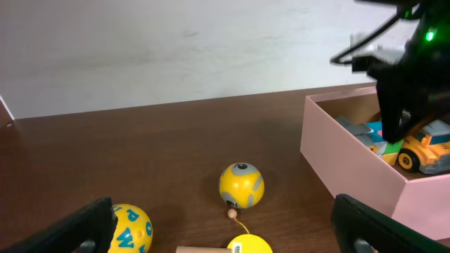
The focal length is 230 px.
The box at (410, 196) stays where it is. Does the ball at (241, 182) need to be moved left or right to reach it?
A. left
B. right
B.
Hey, can you tell me if the ball at (241, 182) is wider than 10 centimetres?
A. No
B. Yes
A.
